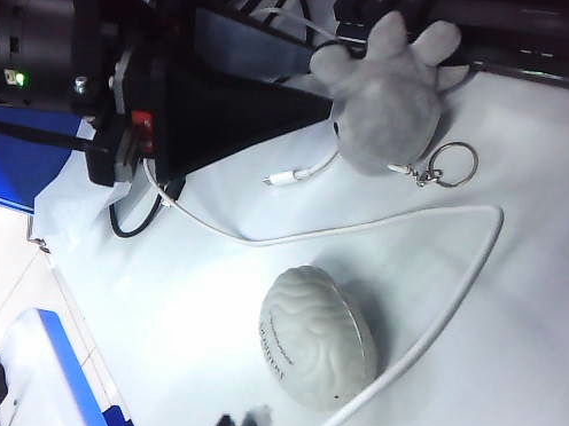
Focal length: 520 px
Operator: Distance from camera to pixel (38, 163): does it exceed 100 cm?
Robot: no
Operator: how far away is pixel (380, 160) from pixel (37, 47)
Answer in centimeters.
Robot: 16.2 cm
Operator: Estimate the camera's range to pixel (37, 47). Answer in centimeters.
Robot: 21.5 cm
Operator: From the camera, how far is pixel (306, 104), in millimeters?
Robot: 236 mm
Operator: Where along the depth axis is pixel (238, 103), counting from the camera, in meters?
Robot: 0.227 m
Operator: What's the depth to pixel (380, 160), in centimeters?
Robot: 26.4 cm
